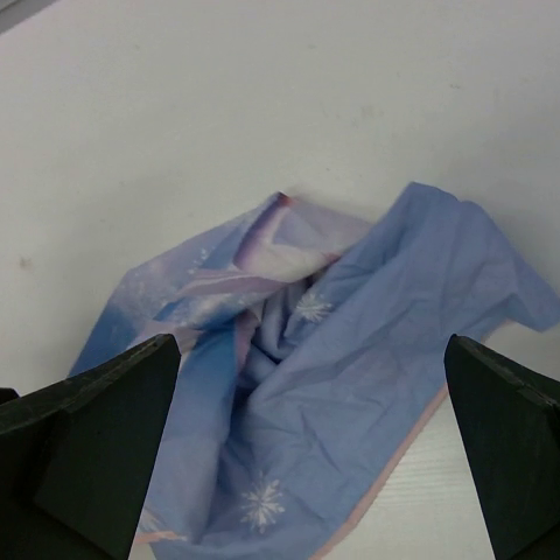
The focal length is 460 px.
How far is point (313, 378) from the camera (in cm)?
33.7
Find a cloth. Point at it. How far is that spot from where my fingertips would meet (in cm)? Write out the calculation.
Where the fingertips would meet: at (308, 342), depth ≈ 14.9 cm
Cloth: at (310, 337), depth ≈ 31.7 cm
Ahead = object depth − fingertip depth = 31.7 − 14.9 = 16.8 cm
Right of the fingertips ≈ 0.2 cm
Down from the fingertips ≈ 2.0 cm
Distance = √(ahead² + right² + down²) = √(16.8² + 0.2² + 2.0²) = 16.9 cm
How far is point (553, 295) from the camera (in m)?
0.265
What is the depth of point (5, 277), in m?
0.468
